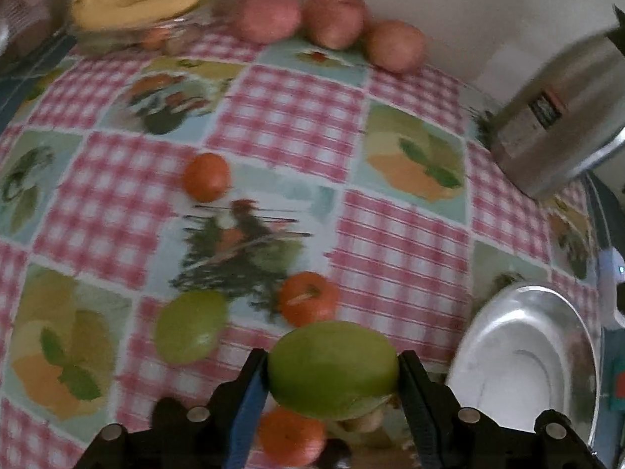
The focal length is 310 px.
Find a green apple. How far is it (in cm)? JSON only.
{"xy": [332, 370], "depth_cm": 9.5}
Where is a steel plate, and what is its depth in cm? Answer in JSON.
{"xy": [524, 373], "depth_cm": 23.8}
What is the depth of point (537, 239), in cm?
28.4
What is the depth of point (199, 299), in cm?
16.5
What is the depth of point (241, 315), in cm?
19.5
